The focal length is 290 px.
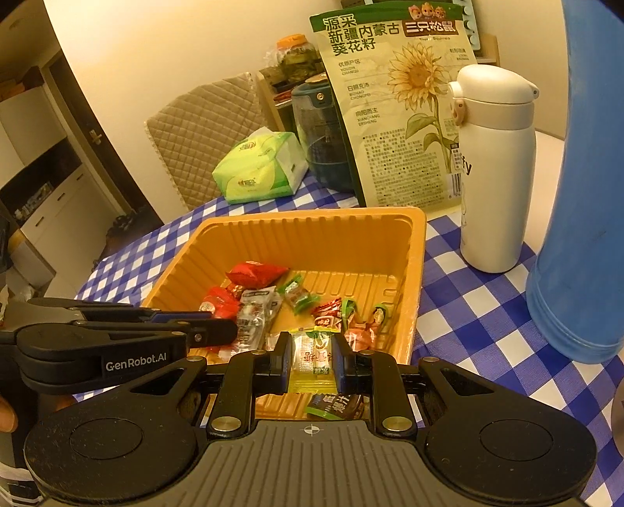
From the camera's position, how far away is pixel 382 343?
23.4 centimetres

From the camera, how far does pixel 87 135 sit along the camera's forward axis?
2.123 metres

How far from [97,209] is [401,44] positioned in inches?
121.28

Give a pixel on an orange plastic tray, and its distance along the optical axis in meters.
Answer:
[351,238], 0.280 meters

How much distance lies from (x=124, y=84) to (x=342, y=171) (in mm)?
1172

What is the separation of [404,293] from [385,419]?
141 mm

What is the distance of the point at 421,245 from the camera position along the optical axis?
214 millimetres

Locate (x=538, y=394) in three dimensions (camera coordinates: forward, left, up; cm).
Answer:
(16.0, -17.6, -9.6)

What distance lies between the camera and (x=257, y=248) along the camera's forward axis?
0.338 metres

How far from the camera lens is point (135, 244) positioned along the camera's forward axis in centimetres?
54.3

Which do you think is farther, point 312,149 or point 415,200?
point 312,149

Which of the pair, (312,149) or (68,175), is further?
(68,175)

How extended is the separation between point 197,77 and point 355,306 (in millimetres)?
1162

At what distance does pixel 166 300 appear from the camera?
29.6 centimetres

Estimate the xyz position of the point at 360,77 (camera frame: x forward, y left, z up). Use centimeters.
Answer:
(25.0, -5.1, 19.7)

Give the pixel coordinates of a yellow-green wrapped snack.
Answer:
(314, 357)

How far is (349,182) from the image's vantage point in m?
0.384

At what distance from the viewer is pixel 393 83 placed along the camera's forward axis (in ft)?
0.834

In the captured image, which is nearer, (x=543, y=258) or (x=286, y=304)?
(x=543, y=258)
